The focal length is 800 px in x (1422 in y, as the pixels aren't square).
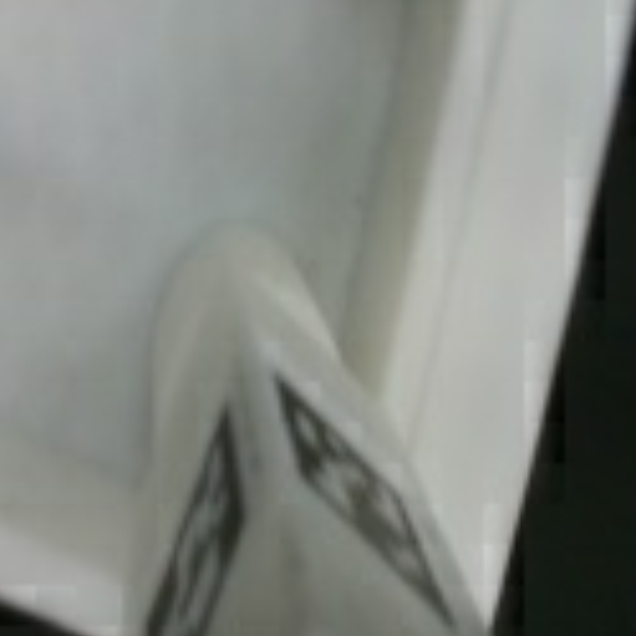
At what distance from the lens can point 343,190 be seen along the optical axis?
0.510 feet

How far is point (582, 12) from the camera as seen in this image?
131mm

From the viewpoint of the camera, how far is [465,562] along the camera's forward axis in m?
0.141

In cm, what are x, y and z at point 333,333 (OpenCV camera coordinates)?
(0.3, 0.2, 15.9)

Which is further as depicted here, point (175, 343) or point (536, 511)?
point (536, 511)

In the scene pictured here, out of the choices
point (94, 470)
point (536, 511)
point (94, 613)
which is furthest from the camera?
point (536, 511)

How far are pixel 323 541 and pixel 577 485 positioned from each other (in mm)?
116

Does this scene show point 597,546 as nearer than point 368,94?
No

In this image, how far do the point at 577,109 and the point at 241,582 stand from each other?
0.082 m

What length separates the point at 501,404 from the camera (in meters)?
0.138

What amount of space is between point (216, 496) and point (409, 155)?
6.5cm

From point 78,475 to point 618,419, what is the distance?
0.365 ft

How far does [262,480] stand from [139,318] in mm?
77

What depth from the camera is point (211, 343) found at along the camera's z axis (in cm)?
9.8

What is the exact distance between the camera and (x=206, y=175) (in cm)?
14.9

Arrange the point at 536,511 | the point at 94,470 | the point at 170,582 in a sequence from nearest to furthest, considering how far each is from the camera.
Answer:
1. the point at 170,582
2. the point at 94,470
3. the point at 536,511

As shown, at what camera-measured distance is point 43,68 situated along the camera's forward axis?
14.0 cm

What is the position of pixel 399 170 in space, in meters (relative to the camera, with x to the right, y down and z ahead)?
(0.014, -0.014, 0.140)

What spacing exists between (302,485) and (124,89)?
0.080m

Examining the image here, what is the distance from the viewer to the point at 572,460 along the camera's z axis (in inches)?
6.89

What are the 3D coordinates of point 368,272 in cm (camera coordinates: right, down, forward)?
(0.9, -0.5, 14.9)

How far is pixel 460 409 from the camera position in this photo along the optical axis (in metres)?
0.137

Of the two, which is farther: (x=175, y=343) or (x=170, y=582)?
(x=175, y=343)
